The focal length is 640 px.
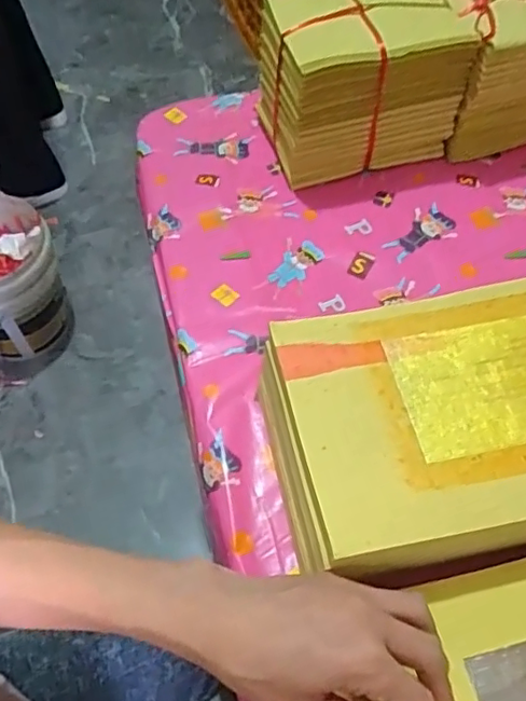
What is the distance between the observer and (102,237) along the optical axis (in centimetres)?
154.2

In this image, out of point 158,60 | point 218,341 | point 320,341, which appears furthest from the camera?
point 158,60

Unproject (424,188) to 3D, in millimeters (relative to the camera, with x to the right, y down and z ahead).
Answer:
(156, -157, 624)

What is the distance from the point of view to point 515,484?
1.239ft

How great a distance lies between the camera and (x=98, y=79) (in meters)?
1.87

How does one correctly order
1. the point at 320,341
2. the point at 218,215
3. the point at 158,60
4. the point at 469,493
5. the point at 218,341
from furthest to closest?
the point at 158,60 → the point at 218,215 → the point at 218,341 → the point at 320,341 → the point at 469,493

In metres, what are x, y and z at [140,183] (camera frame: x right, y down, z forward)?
(-0.121, -0.165, 0.636)

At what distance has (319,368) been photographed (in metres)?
0.41

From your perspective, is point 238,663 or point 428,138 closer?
point 238,663

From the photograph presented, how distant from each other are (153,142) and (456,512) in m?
0.48

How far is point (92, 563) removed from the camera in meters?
0.33

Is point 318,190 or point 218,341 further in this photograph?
point 318,190

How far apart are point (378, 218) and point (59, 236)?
1136 mm

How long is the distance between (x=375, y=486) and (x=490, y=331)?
5.54 inches

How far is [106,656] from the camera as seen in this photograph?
56.0cm

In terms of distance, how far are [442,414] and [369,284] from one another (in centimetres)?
19.1

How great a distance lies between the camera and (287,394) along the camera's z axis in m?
0.40

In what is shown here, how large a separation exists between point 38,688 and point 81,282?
1.11 m

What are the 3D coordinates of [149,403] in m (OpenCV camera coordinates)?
(-0.237, 0.111, 1.333)

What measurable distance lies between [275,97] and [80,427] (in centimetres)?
92.0

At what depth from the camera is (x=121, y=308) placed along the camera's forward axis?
57.37 inches

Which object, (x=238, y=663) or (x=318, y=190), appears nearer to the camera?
(x=238, y=663)

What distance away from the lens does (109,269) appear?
4.884 ft
